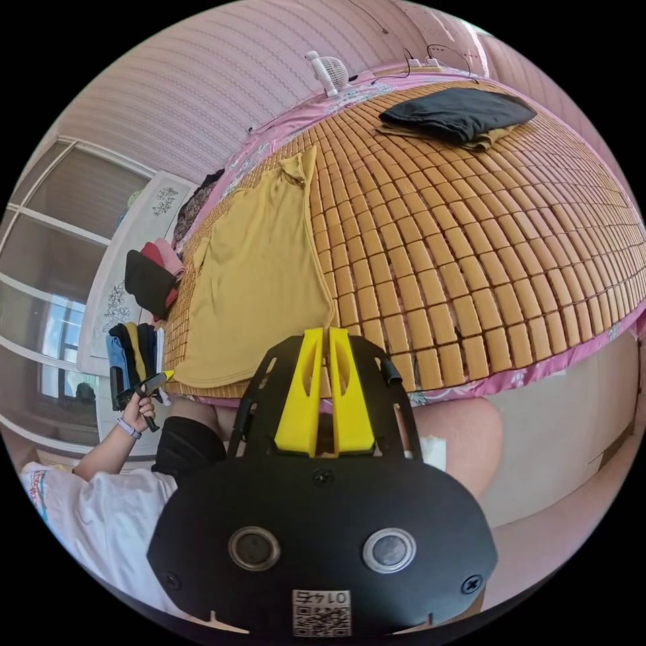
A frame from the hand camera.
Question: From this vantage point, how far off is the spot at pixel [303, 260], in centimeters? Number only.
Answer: 27

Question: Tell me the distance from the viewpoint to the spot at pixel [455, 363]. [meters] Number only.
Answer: 0.14

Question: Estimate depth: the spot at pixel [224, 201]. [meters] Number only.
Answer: 0.64

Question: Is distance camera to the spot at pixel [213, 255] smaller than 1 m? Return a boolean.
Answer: True

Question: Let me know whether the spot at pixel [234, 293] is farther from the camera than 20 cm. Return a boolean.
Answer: True

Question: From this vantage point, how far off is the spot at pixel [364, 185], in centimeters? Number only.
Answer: 24

